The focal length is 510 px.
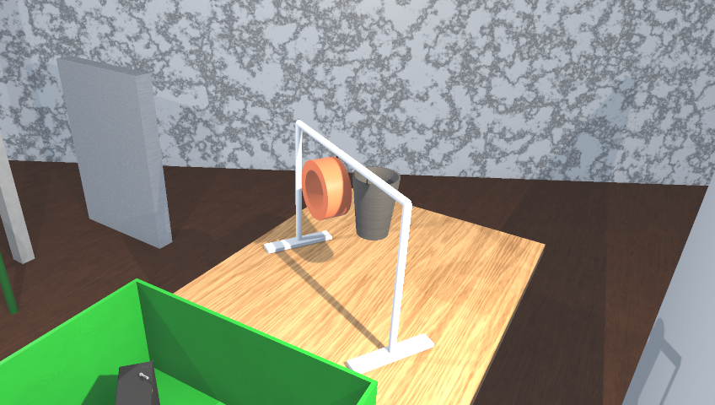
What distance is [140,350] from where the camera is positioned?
79.5cm

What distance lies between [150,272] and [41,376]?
1.656m

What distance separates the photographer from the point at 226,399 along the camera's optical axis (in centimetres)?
75.9

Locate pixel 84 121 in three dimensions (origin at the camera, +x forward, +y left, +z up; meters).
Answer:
(2.317, 1.246, 0.372)

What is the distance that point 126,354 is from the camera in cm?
77.1

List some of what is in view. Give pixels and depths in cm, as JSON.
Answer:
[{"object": "cup", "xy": [373, 203], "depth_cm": 86.4}]

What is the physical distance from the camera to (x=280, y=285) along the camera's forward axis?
1.044 metres

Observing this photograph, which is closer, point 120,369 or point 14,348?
point 120,369

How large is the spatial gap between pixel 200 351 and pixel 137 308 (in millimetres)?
120

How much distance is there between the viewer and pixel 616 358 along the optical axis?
189.6cm

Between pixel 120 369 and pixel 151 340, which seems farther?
pixel 151 340

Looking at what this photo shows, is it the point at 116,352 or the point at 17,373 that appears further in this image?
the point at 116,352

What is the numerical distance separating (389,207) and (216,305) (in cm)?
39.1

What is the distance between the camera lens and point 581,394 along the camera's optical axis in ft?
5.667

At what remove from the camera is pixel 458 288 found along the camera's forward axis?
106.7 cm

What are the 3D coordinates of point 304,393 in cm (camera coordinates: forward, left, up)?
(66.6, 6.9, -25.1)

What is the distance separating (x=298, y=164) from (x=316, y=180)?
0.143 metres

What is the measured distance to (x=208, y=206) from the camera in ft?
9.219
